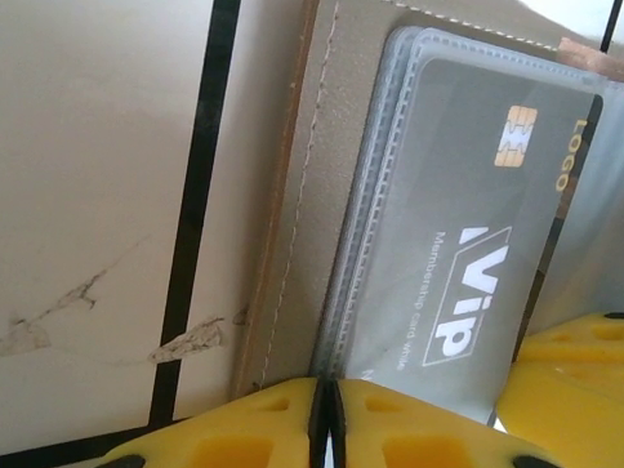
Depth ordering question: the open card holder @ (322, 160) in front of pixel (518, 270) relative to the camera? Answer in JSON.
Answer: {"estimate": true}
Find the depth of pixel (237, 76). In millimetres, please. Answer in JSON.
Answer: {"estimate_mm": 72}
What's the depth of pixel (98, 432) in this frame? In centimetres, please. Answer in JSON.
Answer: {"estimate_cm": 7.7}
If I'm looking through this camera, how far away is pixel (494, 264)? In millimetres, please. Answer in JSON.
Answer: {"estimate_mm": 102}
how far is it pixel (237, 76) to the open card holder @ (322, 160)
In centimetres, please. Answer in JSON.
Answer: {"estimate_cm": 1.7}
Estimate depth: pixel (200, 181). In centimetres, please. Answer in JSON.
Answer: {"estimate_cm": 7.4}
